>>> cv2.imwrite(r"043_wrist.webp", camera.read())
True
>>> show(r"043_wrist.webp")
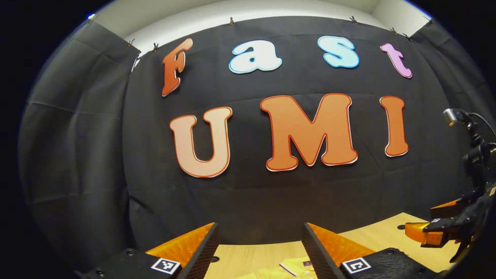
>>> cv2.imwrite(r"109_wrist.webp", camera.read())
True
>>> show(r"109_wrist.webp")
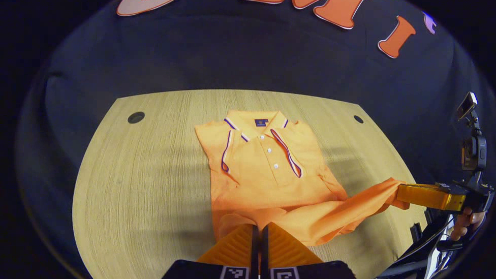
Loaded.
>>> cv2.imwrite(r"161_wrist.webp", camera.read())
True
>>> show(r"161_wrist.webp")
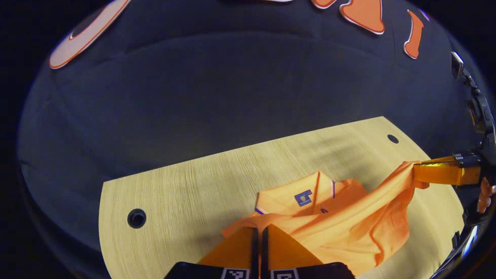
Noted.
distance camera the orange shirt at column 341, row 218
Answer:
Somewhere near 15.3 centimetres.
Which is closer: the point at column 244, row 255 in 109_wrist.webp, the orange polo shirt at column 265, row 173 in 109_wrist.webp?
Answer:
Going with the point at column 244, row 255 in 109_wrist.webp.
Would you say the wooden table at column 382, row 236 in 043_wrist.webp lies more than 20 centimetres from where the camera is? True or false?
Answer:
true
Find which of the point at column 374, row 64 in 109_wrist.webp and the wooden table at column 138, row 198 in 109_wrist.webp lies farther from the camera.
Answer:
The point at column 374, row 64 in 109_wrist.webp is farther.
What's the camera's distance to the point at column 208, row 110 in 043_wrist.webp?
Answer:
About 71.1 centimetres.
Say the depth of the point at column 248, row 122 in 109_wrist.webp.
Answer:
Somewhere near 45.2 centimetres.
